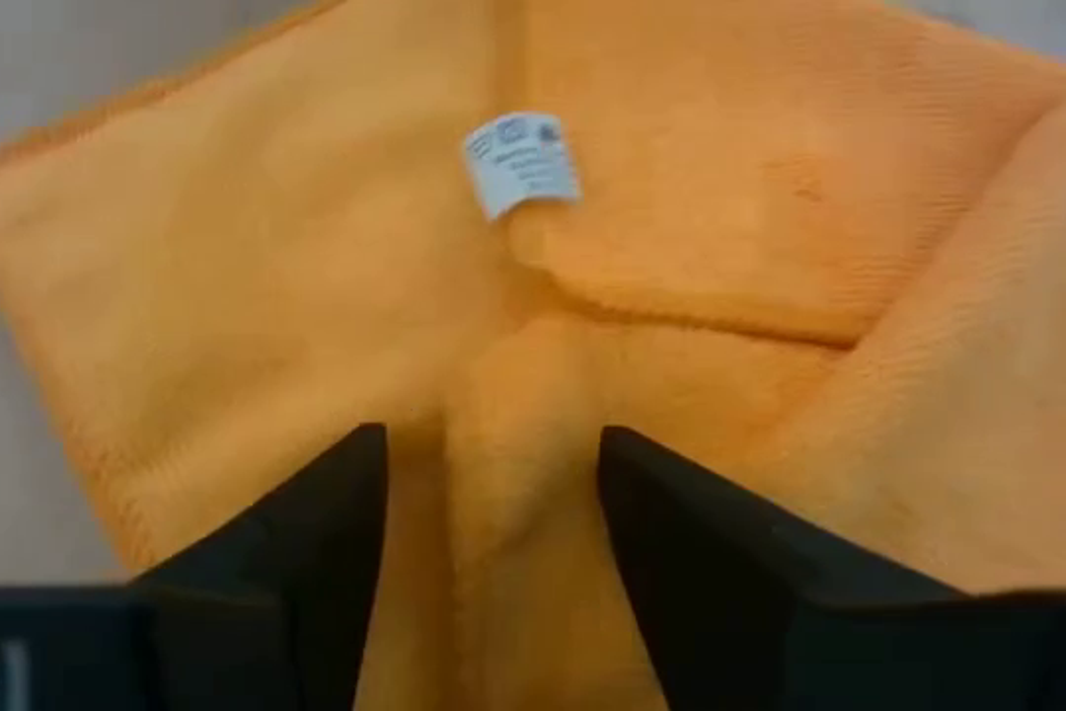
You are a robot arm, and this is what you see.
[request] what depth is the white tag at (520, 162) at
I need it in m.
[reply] 0.132
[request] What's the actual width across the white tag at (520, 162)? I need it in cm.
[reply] 2.1
